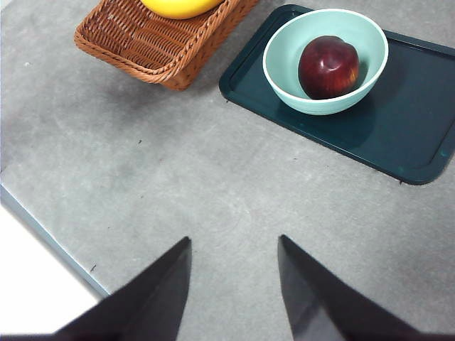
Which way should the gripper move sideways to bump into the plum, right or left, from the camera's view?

right

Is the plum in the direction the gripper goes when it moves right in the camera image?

yes

